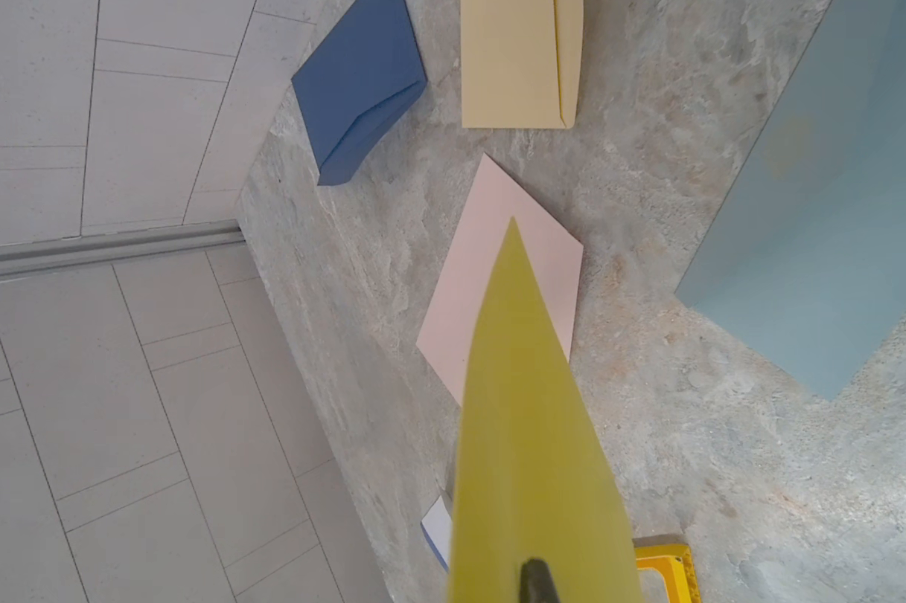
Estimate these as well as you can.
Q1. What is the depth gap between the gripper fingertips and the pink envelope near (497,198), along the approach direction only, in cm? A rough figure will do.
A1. 37 cm

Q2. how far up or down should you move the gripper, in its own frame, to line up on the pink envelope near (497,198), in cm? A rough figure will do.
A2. down: 4 cm

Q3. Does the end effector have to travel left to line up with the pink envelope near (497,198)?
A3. yes

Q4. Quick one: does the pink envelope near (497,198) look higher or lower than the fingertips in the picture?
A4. higher

